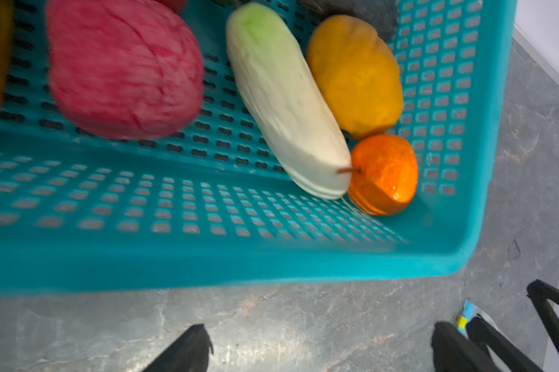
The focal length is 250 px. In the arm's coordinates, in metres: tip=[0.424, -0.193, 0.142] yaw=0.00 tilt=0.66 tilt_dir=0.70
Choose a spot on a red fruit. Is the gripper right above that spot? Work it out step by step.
Red fruit: at (122, 59)
Spot straight below the gripper: (233, 257)
Error right in the image: about -0.058 m
Error up in the image: about 0.104 m
Image right, in the arm's axes = (cos(yaw), sin(yaw)) = (cos(0.00), sin(0.00)) = (1.000, 0.000)
Image up, in the arm's axes = (-sin(yaw), cos(yaw)) = (0.000, 1.000)
Move = error right * image right + error up * image up = -0.058 * (1.000, 0.000) + 0.104 * (0.000, 1.000) = (-0.058, 0.104) m
Goal = tip + move = (0.424, -0.193) + (-0.058, 0.104) = (0.366, -0.089) m
Length of the move = sqrt((-0.058)^2 + 0.104^2) = 0.119 m
Lined up (within 0.02 m)? 0.119 >= 0.02, so no
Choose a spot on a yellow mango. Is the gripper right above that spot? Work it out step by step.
Yellow mango: at (356, 76)
Spot straight below the gripper: (233, 257)
Error right in the image: about 0.069 m
Error up in the image: about 0.122 m
Image right, in the arm's axes = (cos(yaw), sin(yaw)) = (cos(0.00), sin(0.00)) = (1.000, 0.000)
Image up, in the arm's axes = (-sin(yaw), cos(yaw)) = (0.000, 1.000)
Move = error right * image right + error up * image up = 0.069 * (1.000, 0.000) + 0.122 * (0.000, 1.000) = (0.069, 0.122) m
Goal = tip + move = (0.424, -0.193) + (0.069, 0.122) = (0.493, -0.071) m
Length of the move = sqrt(0.069^2 + 0.122^2) = 0.140 m
Lined up (within 0.02 m)? 0.140 >= 0.02, so no
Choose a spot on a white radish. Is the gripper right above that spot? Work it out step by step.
White radish: at (285, 99)
Spot straight below the gripper: (233, 257)
Error right in the image: about 0.022 m
Error up in the image: about 0.104 m
Image right, in the arm's axes = (cos(yaw), sin(yaw)) = (cos(0.00), sin(0.00)) = (1.000, 0.000)
Image up, in the arm's axes = (-sin(yaw), cos(yaw)) = (0.000, 1.000)
Move = error right * image right + error up * image up = 0.022 * (1.000, 0.000) + 0.104 * (0.000, 1.000) = (0.022, 0.104) m
Goal = tip + move = (0.424, -0.193) + (0.022, 0.104) = (0.446, -0.089) m
Length of the move = sqrt(0.022^2 + 0.104^2) = 0.106 m
Lined up (within 0.02 m)? 0.106 >= 0.02, so no
